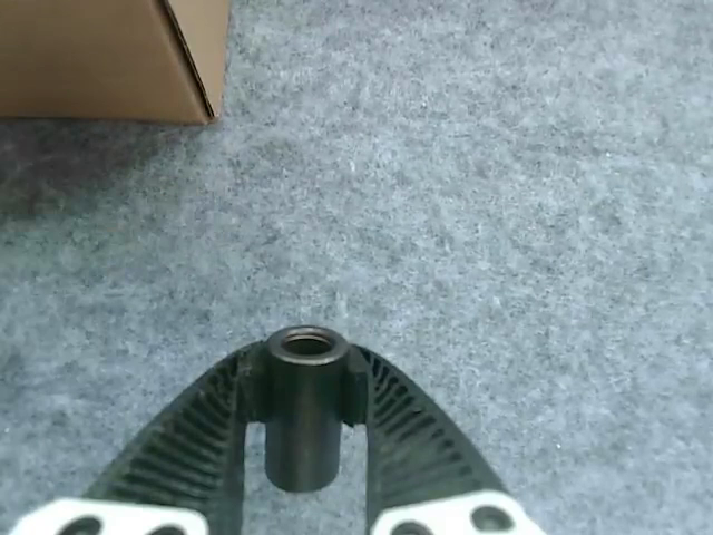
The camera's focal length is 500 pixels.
In camera coordinates, the point at (707,477) has a depth of 144 mm.
Of the black sleeve seen at (301,436) and the point at (172,116), the one sitting further away is the point at (172,116).
The point at (251,259) is at a depth of 154 mm.
From where the picture was taken, the point at (348,19) is about 176 mm away.
Along the camera's viewing axis, the point at (588,518) is 140 mm out.
From the lens, the point at (632,176) is about 166 mm away.
